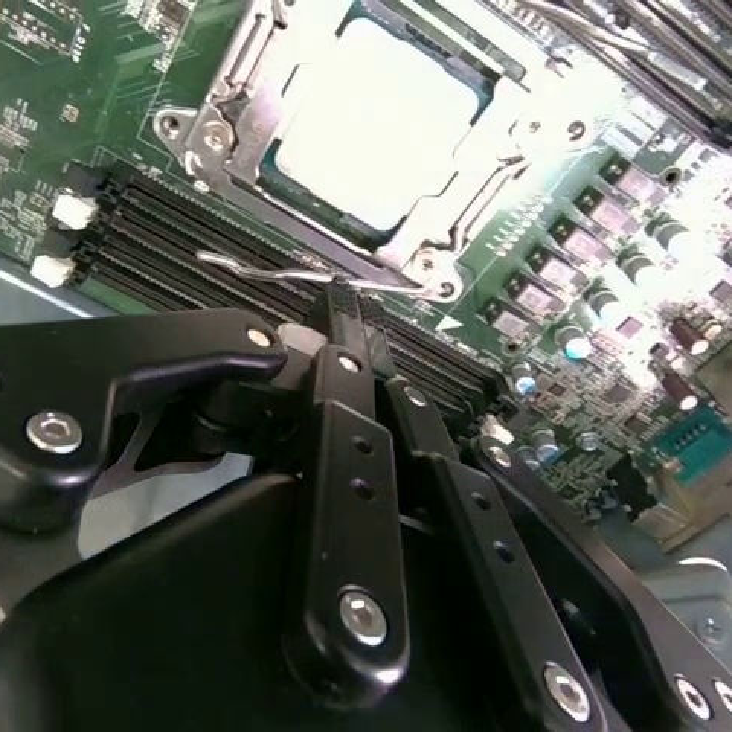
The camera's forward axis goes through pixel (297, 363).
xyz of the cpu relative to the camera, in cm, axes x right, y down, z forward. (2.0, -6.3, 15.4)
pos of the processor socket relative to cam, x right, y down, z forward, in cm (-0.7, -5.9, 15.9)
